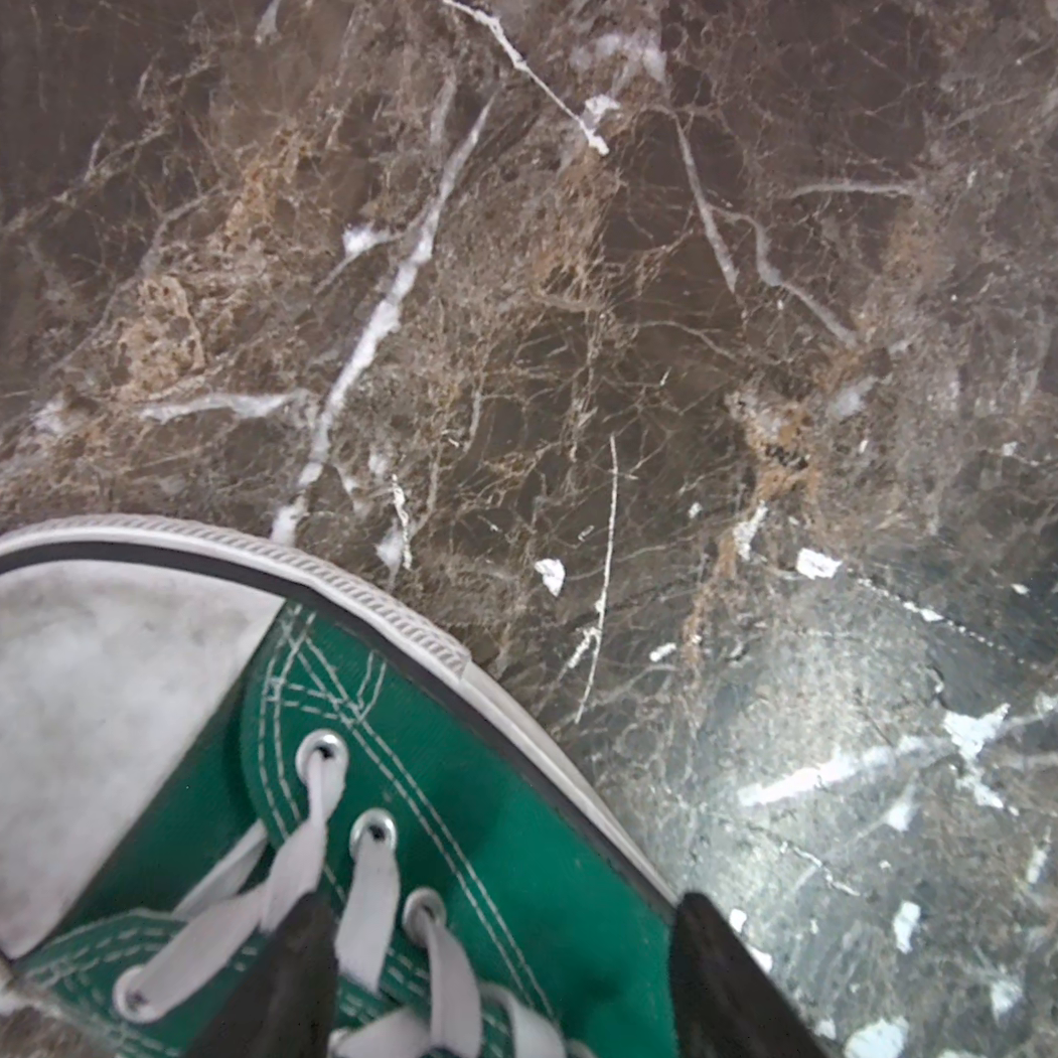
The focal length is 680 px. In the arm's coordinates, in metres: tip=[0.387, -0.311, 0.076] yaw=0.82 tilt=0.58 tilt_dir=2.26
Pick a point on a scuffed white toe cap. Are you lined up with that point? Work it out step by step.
Scuffed white toe cap: pixel (57, 690)
Where the gripper would land: (474, 847)
Offset right in the picture ≈ -0.071 m
Offset up in the picture ≈ 0.029 m
Picture right, in the arm's axes = (cos(yaw), sin(yaw)) = (cos(0.82), sin(0.82)) = (0.682, 0.731)
Picture up, in the arm's axes = (-sin(yaw), cos(yaw)) = (-0.731, 0.682)
Move = offset right * picture right + offset up * picture up = -0.071 * (0.682, 0.731) + 0.029 * (-0.731, 0.682) = (-0.070, -0.032) m
Goal = tip + move = (0.387, -0.311) + (-0.070, -0.032) = (0.317, -0.343) m
Distance to move = sqrt((-0.070)^2 + (-0.032)^2) = 0.077 m
Lined up (within 0.02 m)? 0.077 >= 0.02, so no
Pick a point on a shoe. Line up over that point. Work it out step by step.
Shoe: pixel (165, 715)
Where the gripper would land: (474, 847)
Offset right in the picture ≈ -0.054 m
Offset up in the picture ≈ 0.026 m
Picture right, in the arm's axes = (cos(yaw), sin(yaw)) = (cos(0.82), sin(0.82)) = (0.682, 0.731)
Picture up, in the arm's axes = (-sin(yaw), cos(yaw)) = (-0.731, 0.682)
Move = offset right * picture right + offset up * picture up = -0.054 * (0.682, 0.731) + 0.026 * (-0.731, 0.682) = (-0.056, -0.022) m
Goal = tip + move = (0.387, -0.311) + (-0.056, -0.022) = (0.331, -0.333) m
Distance to move = sqrt((-0.056)^2 + (-0.022)^2) = 0.060 m
Already lined up (within 0.02 m)? 0.060 >= 0.02, so no
